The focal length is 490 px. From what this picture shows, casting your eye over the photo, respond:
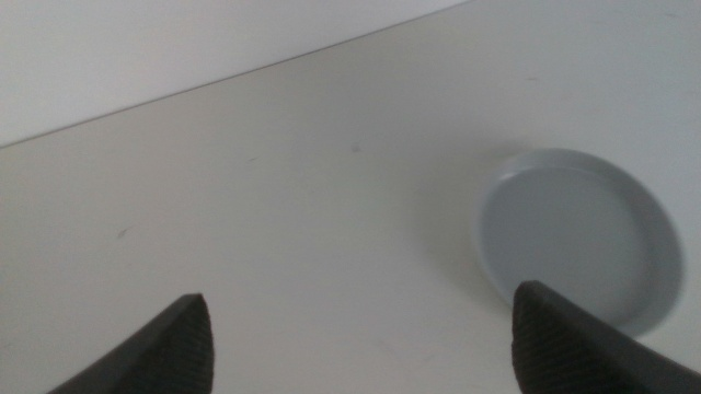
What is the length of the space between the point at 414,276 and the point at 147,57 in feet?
1.173

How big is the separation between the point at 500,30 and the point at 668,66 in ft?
0.641

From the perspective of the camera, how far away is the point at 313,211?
1.651ft

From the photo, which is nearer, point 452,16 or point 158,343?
point 158,343

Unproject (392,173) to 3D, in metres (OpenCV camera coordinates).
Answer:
(0.039, -0.027, 0.520)

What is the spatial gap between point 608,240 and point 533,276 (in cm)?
8.7

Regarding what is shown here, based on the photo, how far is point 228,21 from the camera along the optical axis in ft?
1.716

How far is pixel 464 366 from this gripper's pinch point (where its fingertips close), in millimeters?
342

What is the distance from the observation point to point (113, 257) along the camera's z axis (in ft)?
1.599

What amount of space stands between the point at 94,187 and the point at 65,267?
90mm

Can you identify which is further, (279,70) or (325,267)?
(279,70)

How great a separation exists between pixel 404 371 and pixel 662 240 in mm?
268

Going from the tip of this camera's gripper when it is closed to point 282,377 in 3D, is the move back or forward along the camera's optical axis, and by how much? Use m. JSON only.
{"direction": "forward", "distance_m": 0.313}

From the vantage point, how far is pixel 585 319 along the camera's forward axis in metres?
0.096

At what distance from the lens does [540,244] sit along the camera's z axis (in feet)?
1.557

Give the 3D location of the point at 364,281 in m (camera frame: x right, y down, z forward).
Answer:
(0.008, 0.078, 0.466)

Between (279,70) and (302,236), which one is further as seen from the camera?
(279,70)

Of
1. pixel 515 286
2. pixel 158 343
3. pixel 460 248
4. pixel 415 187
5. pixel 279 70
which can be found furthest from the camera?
pixel 279 70

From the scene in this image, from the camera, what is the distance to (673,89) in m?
0.558

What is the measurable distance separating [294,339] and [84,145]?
327 millimetres

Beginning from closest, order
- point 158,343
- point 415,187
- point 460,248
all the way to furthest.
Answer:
1. point 158,343
2. point 460,248
3. point 415,187

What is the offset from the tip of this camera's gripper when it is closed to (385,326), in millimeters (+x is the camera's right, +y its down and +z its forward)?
(22, 86, 327)

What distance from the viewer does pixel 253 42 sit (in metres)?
0.558

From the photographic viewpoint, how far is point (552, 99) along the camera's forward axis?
0.559 metres

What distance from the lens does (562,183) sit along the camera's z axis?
0.507m

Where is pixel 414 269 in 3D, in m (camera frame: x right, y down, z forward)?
(0.056, 0.067, 0.470)

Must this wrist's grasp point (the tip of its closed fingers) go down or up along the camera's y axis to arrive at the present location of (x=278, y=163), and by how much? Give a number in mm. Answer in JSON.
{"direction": "up", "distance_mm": 67}
